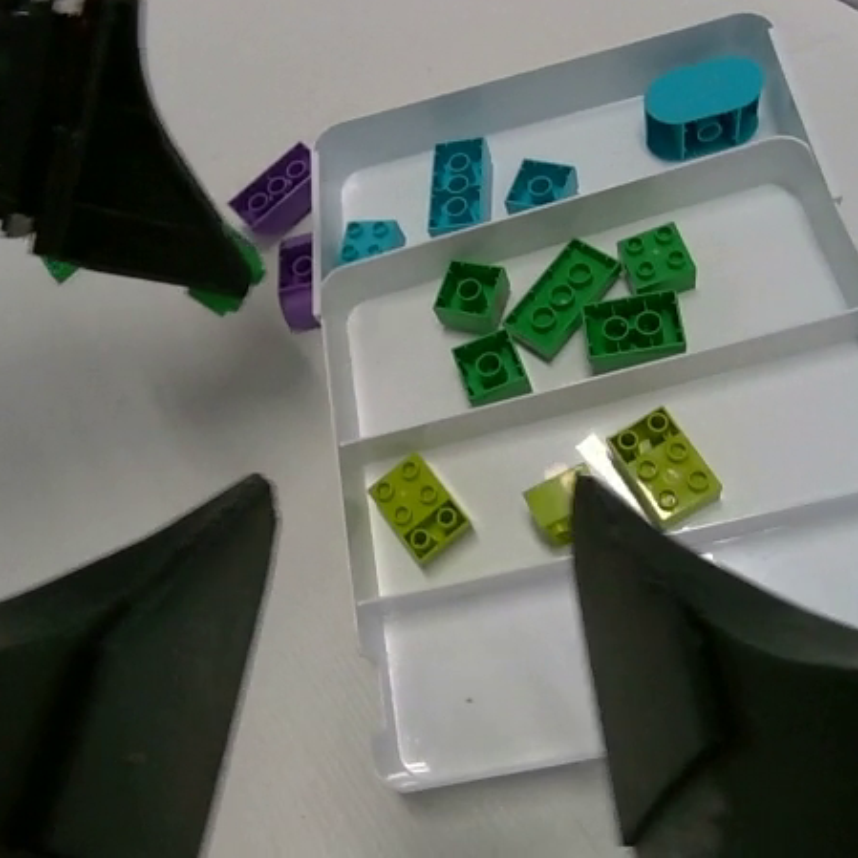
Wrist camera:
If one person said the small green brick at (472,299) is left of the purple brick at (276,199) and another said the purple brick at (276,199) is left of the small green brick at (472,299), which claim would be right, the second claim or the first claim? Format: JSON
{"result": "the second claim"}
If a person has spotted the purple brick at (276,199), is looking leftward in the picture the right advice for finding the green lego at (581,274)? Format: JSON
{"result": "no"}
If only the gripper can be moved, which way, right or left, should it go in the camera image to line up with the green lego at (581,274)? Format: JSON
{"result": "right"}
